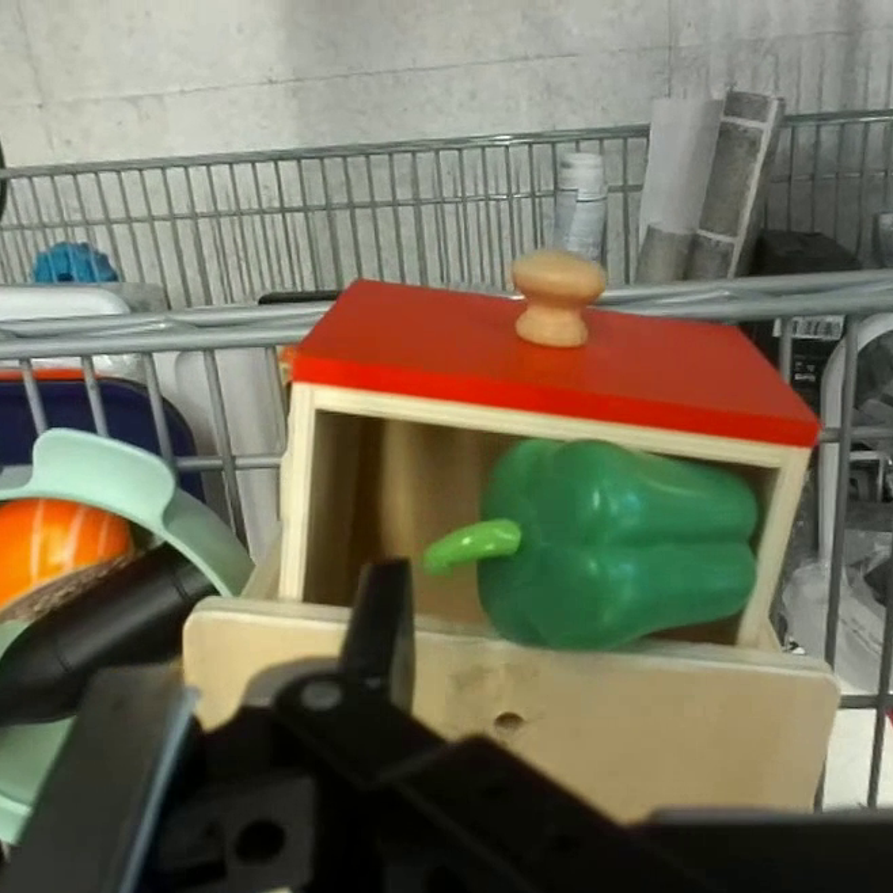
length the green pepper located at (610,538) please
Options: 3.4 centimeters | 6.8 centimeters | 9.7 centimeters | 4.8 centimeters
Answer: 6.8 centimeters
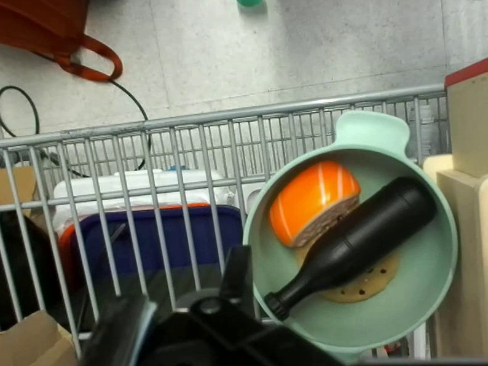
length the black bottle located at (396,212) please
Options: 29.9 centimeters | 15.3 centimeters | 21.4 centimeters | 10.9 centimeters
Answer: 10.9 centimeters
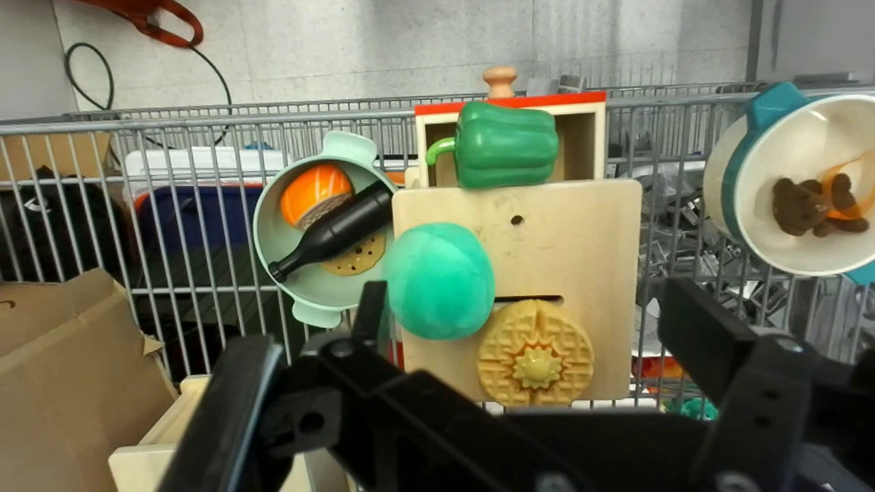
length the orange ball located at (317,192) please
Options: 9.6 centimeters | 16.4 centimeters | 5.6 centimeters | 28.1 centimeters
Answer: 5.6 centimeters
